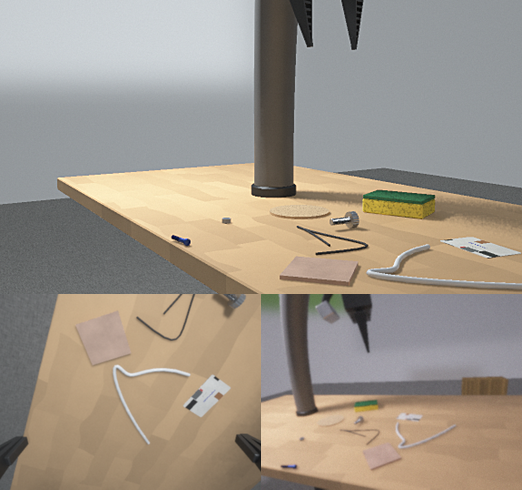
Is it more than 780 millimetres from the camera to the surface at (83, 355)?
Answer: Nope
Tell which is farther away: the tile @ (104, 338) or the card @ (206, 396).
Answer: card
How far would I have to move to get from the surface at (88, 306) to the card @ (206, 396) in a straight line in millimeters? Just the number.
Answer: 278
Quick one: depth of the bolt @ (232, 297) in millimeters? Just the number.
Answer: 267
